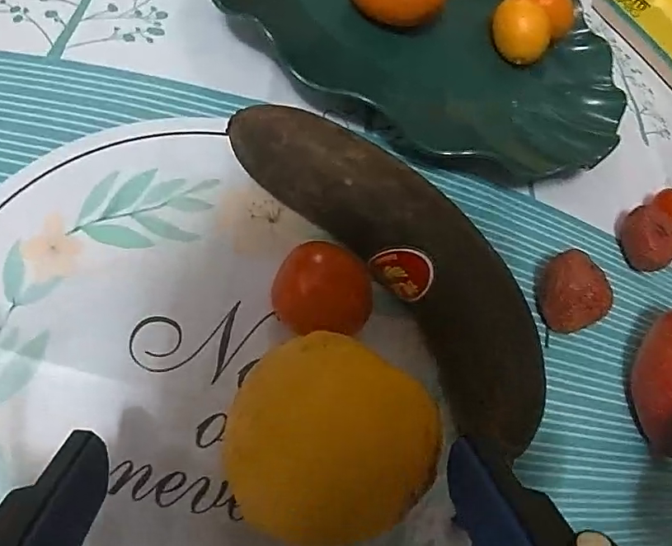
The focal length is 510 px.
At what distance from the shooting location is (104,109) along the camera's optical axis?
160 mm

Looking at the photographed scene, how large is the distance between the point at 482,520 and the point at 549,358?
109 mm

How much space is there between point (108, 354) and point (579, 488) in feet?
0.580

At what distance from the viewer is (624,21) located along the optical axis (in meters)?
0.324

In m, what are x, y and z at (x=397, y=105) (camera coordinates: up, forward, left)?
(0.063, 0.184, -0.024)

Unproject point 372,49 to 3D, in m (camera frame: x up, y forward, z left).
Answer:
(0.098, 0.208, -0.018)

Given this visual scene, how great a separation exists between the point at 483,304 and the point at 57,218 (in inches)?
5.25

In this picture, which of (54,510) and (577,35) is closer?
(54,510)

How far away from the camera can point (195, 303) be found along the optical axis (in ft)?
0.481

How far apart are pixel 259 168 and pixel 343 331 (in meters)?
0.057

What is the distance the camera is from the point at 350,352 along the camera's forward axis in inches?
4.46

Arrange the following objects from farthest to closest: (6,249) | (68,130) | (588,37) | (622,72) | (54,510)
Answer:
(622,72), (588,37), (68,130), (6,249), (54,510)

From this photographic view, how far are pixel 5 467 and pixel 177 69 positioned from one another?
0.151 metres

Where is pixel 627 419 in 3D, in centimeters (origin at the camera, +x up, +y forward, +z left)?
(-6.1, 19.1, -13.0)

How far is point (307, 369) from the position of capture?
108 mm

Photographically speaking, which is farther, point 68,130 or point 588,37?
point 588,37

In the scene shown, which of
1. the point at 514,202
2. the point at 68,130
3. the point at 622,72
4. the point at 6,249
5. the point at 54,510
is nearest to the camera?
the point at 54,510

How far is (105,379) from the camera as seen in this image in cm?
12.9

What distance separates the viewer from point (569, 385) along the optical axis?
18.5cm

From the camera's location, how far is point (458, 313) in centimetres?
14.6

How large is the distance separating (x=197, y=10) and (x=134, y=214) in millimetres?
104

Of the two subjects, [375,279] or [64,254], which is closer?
[64,254]

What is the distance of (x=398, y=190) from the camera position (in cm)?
14.9
